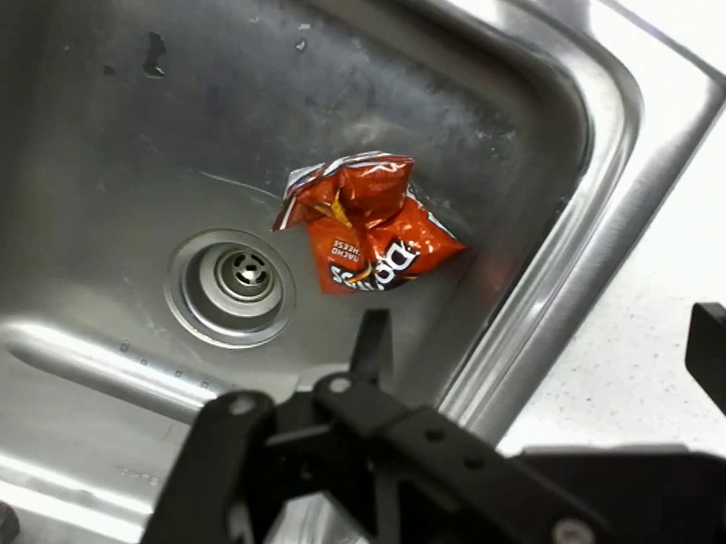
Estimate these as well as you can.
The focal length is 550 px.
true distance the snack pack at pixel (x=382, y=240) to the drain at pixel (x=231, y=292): 7.8 in
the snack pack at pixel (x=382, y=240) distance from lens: 16.6 in
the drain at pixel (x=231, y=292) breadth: 4.5 in
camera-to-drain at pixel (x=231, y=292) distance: 21.0 in
